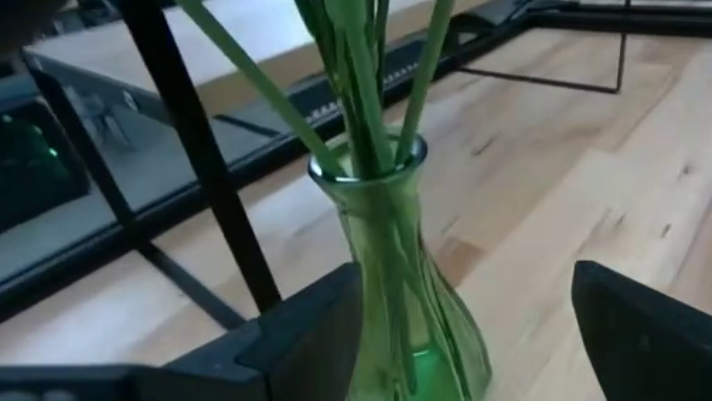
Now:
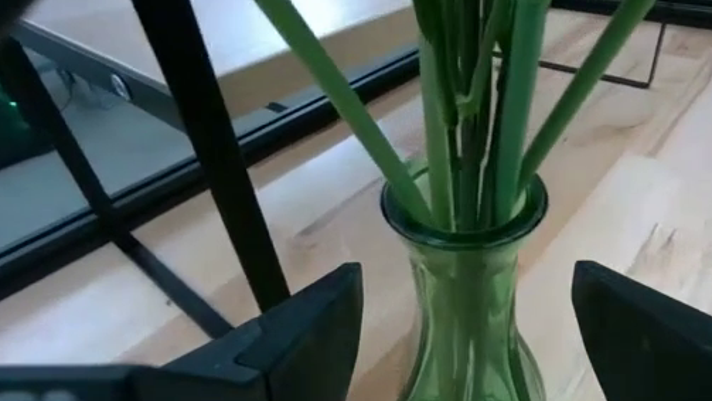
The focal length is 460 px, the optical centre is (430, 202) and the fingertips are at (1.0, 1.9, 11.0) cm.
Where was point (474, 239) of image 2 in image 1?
[376, 177]
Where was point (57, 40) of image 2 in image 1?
[81, 71]
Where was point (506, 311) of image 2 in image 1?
[414, 241]
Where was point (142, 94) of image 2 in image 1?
[145, 104]
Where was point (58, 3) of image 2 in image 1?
[82, 47]
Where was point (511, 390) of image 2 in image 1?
[436, 326]
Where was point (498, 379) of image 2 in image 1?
[423, 317]
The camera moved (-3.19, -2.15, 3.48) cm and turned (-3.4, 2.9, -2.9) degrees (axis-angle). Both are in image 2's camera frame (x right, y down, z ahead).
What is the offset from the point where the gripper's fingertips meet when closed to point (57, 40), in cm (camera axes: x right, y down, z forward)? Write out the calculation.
Same point in image 1: (81, 71)
Lens distortion: small
Corrected for the turn = (81, 71) rotated by (3.4, -2.9, 2.9) degrees = (43, 15)
Disparity in y = 15 - 40 = -25 px
Pixels from centre = 15 - 202 = -187 px
Depth = (focal length · move down - pixels from centre · move ahead) / disparity = (460 · (-2.15) - (-187) · 3.48) / (-25) = (-989 - (-650.76)) / (-25) = -338.24 / (-25) = 13.5 cm
Right of the camera ≈ -11.1 cm
Down from the camera ≈ -4.8 cm
From the fingertips = (right, down, depth) - fingertips = (-11.1, -4.8, 13.5) - (1.0, 1.9, 11.0) = (-12.1, -6.7, 2.5) cm
Between the fingers? no
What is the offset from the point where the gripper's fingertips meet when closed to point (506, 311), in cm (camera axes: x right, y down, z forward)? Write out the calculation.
Same point in image 1: (414, 241)
Lens distortion: small
Corrected for the turn = (414, 241) rotated by (3.4, -2.9, 2.9) degrees = (389, 212)
Disparity in x = 389 - 506 = -117 px
Pixels from centre = 389 - 430 = -41 px
Depth = (focal length · move right - pixels from centre · move ahead) / disparity = (460 · (-3.19) - (-41) · 3.48) / (-117) = (-1467.4 - (-142.68)) / (-117) = -1324.72 / (-117) = 11.3 cm
Right of the camera = (x - centre x) · depth / focal length = (506 - 430) · 11.3 / 460 = 1.9 cm
Down from the camera = (y - centre y) · depth / focal length = (311 - 202) · 11.3 / 460 = 2.7 cm
From the fingertips = (right, down, depth) - fingertips = (1.9, 2.7, 11.3) - (1.0, 1.9, 11.0) = (0.9, 0.8, 0.3) cm
Between the fingers? yes
